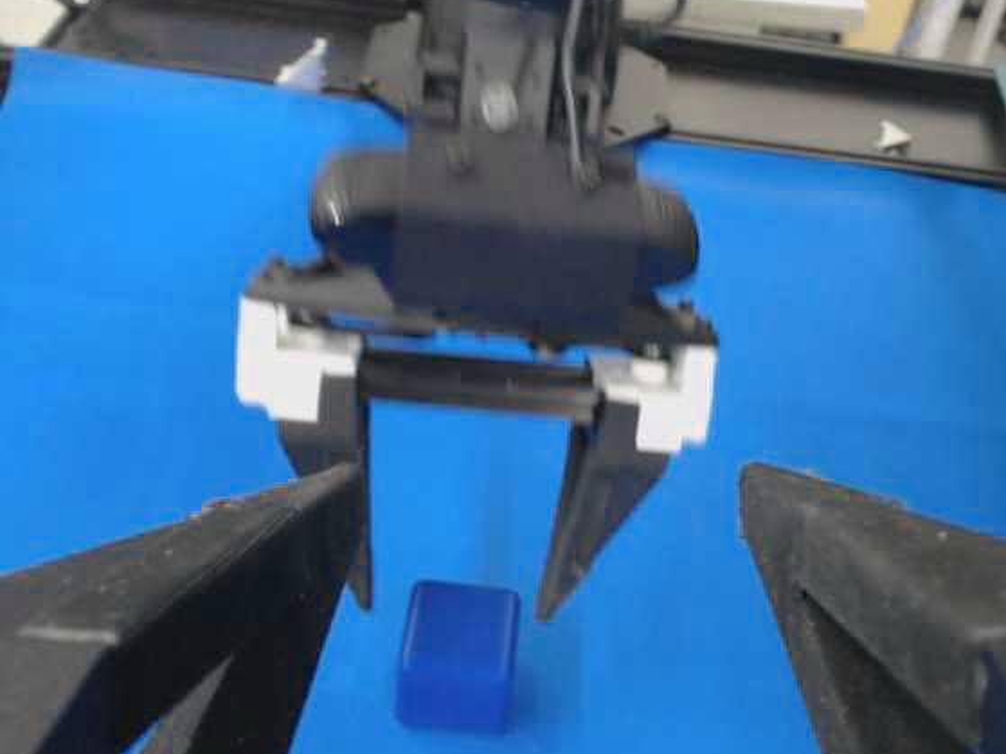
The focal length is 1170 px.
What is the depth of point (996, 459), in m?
0.581
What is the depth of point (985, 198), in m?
0.770
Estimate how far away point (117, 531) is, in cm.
46.6
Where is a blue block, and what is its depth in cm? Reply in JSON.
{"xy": [458, 654], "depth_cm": 39.9}
